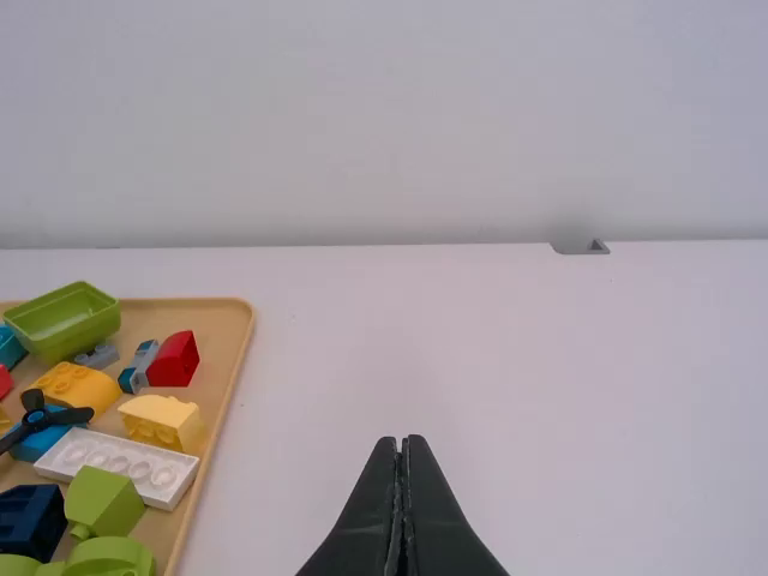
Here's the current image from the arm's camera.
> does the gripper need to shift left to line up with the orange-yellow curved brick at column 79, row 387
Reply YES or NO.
YES
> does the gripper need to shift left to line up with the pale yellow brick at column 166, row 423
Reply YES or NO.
YES
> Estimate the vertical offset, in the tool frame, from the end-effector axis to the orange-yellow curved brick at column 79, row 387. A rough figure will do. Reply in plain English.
The up/down move of the end effector in its own frame that lines it up with the orange-yellow curved brick at column 79, row 387 is 14 centimetres down.
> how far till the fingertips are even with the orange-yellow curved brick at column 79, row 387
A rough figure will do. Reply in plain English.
In the gripper's forward direction, the gap from the tips to the orange-yellow curved brick at column 79, row 387 measures 20 centimetres.
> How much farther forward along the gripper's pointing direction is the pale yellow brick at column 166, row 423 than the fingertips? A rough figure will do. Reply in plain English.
The fingertips would come level with the pale yellow brick at column 166, row 423 after a forward move of 16 centimetres.
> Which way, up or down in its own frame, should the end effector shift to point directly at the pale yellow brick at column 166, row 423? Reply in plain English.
For pointing at the pale yellow brick at column 166, row 423, the required vertical shift in the gripper's frame is down.
